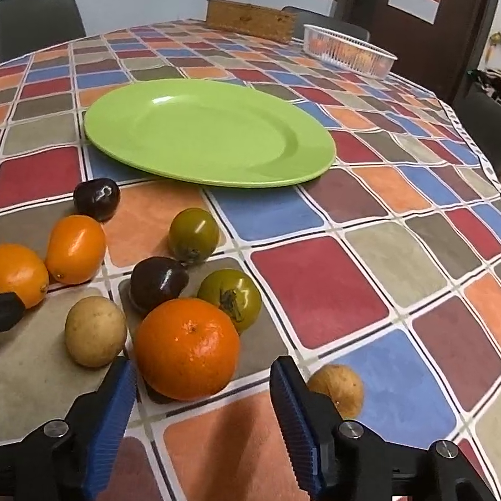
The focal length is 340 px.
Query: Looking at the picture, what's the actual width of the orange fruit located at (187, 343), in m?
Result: 0.04 m.
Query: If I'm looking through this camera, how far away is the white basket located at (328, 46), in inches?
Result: 26 in.
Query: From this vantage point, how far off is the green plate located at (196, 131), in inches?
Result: 11 in.
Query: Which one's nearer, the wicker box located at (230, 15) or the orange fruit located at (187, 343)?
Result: The orange fruit.
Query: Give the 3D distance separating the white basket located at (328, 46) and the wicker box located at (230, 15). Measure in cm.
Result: 32 cm.
